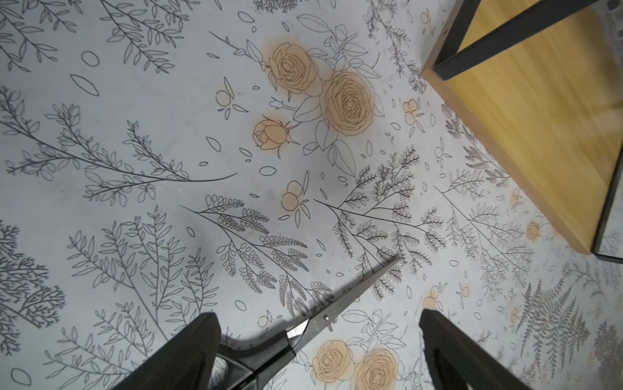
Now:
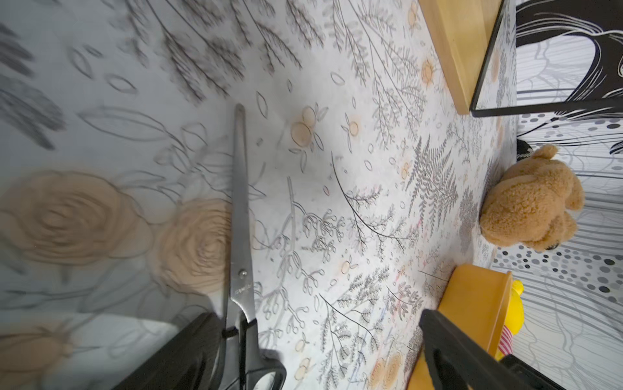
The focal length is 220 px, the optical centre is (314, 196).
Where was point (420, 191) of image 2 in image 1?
[533, 332]
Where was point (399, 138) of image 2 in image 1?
[506, 289]
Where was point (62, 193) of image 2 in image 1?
[331, 349]
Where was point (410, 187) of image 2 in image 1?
[521, 329]
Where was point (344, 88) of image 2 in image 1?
[459, 267]
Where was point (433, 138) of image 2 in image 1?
[546, 281]
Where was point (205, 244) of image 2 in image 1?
[374, 375]
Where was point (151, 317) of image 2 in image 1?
out of view
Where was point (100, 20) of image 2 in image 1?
[353, 276]
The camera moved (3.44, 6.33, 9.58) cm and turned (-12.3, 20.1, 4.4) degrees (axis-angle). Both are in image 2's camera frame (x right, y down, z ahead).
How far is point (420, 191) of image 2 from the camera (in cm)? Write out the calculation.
Same point in image 1: (533, 332)
Lens distortion: small, but non-square pixels can throw off triangulation
Depth by eye ≈ 21.9 cm
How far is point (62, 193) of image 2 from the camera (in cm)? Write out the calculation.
Same point in image 1: (331, 349)
Lens distortion: small, but non-square pixels can throw off triangulation
Depth by eye ≈ 6.2 cm
